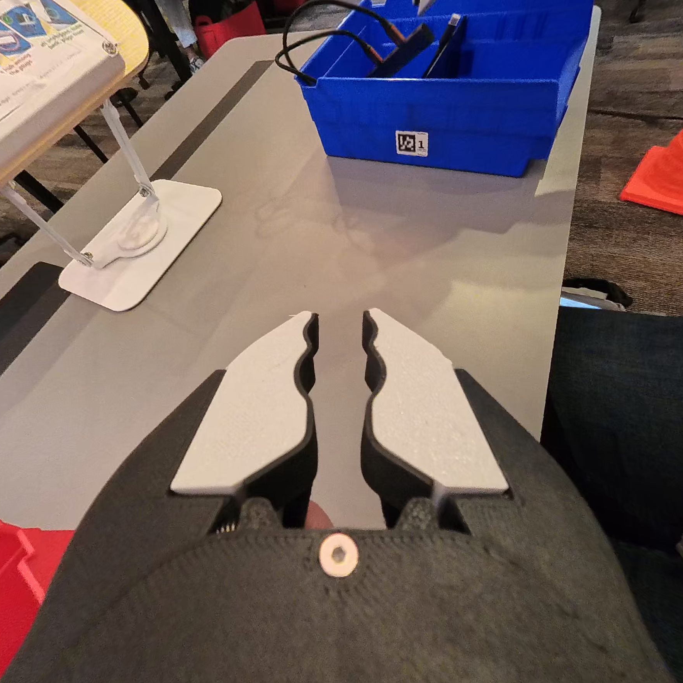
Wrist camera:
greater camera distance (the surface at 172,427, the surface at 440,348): The surface at 440,348.
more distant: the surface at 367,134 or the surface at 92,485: The surface at 367,134.
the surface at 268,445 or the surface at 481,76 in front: The surface at 268,445.
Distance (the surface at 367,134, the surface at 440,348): 12 inches.
